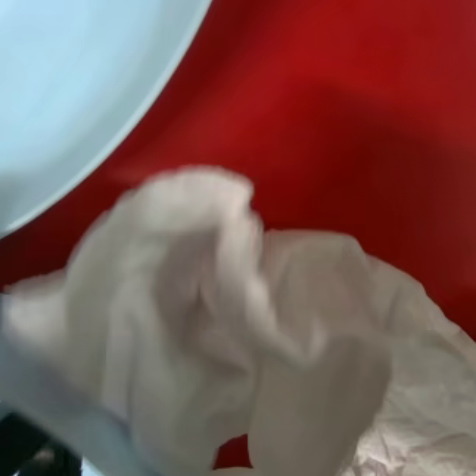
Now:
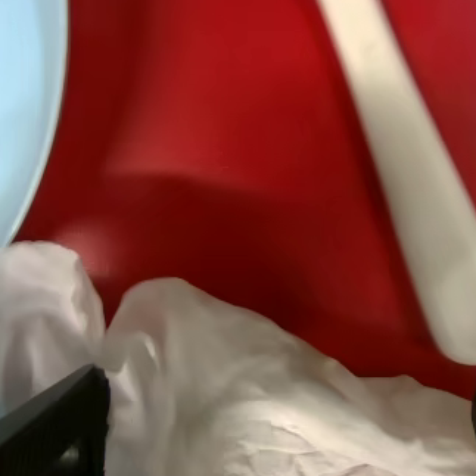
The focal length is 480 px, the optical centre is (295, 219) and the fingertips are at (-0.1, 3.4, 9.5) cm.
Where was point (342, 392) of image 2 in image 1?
[461, 352]
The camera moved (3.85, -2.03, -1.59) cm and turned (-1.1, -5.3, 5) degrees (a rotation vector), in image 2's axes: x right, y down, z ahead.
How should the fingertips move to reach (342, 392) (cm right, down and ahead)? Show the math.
Same point in image 1: (461, 352)
Lens distortion: small
Without the rotation = (461, 352) rotated by (1.1, 5.3, -5) degrees = (523, 330)
Disparity in x = 523 - 342 = 181 px
Pixels from centre = 523 - 295 = 228 px
Depth = (focal length * move right - pixels from centre * move ahead) / disparity = (480 * 3.85 - 228 * (-1.59)) / 181 = (1848 - (-362.52)) / 181 = 2210.52 / 181 = 12.2 cm
Right of the camera = (x - centre x) * depth / focal length = (342 - 295) * 12.2 / 480 = 1.2 cm
Down from the camera = (y - centre y) * depth / focal length = (392 - 219) * 12.2 / 480 = 4.4 cm
From the fingertips = (right, down, depth) - fingertips = (1.2, 4.4, 12.2) - (-0.1, 3.4, 9.5) = (1.3, 1.0, 2.7) cm
Between the fingers? no
